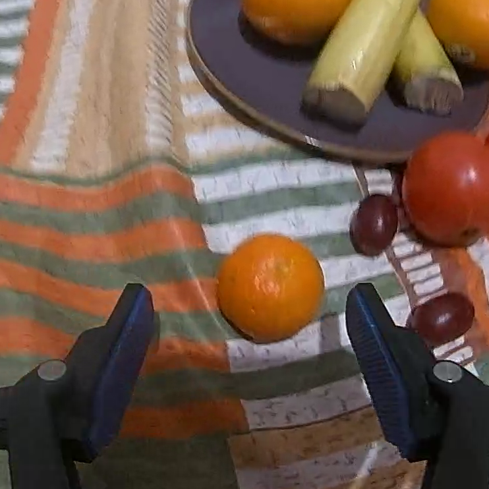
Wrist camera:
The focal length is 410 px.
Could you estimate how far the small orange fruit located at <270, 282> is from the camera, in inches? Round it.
5
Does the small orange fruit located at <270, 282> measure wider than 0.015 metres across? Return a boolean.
true
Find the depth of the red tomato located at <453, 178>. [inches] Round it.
6
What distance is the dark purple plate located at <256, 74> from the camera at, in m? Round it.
0.21
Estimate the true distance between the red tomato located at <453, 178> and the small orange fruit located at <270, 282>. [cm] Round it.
8
